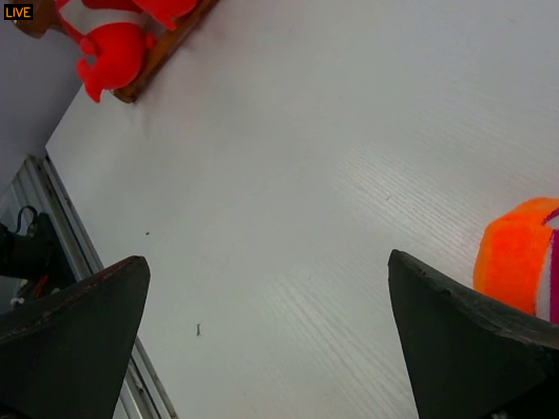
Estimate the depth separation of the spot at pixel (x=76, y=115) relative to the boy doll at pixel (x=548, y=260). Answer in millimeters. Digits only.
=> 554
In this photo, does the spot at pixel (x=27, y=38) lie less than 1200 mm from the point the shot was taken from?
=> Yes
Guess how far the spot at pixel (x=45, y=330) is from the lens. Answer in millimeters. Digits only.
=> 85
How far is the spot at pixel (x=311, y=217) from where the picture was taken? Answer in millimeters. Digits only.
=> 378
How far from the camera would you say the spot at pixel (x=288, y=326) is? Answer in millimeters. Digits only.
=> 360
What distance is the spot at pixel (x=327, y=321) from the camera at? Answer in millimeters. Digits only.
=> 339
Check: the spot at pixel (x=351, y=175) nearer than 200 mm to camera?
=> No
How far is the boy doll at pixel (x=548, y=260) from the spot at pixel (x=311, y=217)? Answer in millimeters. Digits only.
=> 209
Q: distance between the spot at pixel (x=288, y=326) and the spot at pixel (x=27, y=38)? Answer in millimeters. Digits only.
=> 681
